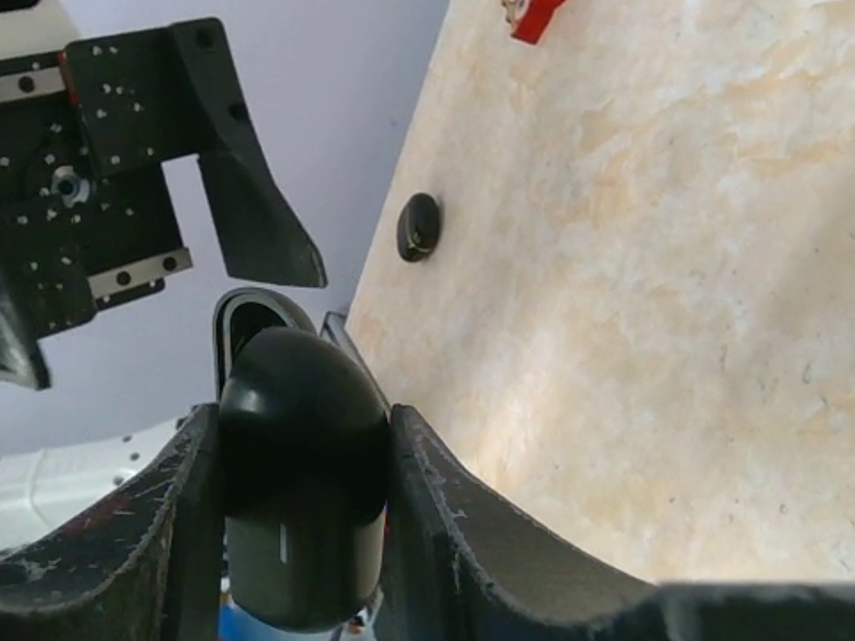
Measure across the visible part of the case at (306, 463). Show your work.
Physical span ≈ 5.5 cm
Edges: (306, 332), (306, 629)
Span in pixels = 629 − 332 = 297 px
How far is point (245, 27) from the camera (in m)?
0.729
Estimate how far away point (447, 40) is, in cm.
68.7
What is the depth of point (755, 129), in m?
0.312
